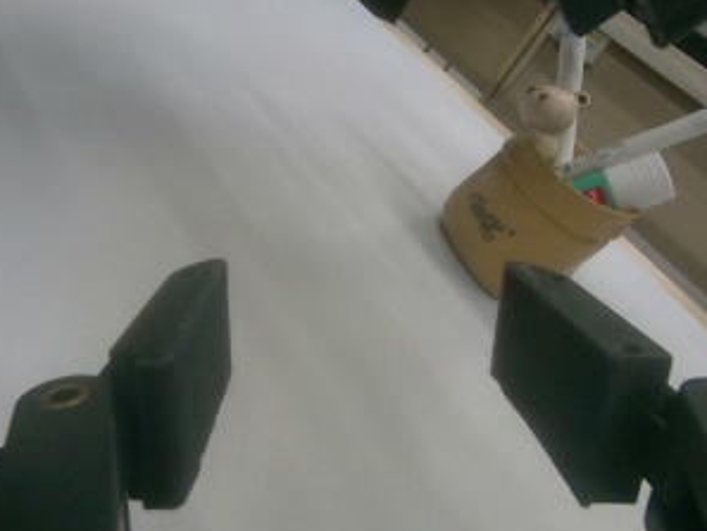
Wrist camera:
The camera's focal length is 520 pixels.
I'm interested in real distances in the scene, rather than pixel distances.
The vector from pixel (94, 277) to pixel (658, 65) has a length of 151.7 cm.
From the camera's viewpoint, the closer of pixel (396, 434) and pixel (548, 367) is pixel (548, 367).
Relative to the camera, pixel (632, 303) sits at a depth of 39.1 cm.
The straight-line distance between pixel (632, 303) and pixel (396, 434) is 26.7 cm.
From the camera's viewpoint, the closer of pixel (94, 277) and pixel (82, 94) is pixel (94, 277).
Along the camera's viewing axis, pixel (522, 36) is 156.1 cm out.
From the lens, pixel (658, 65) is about 133.5 cm away.
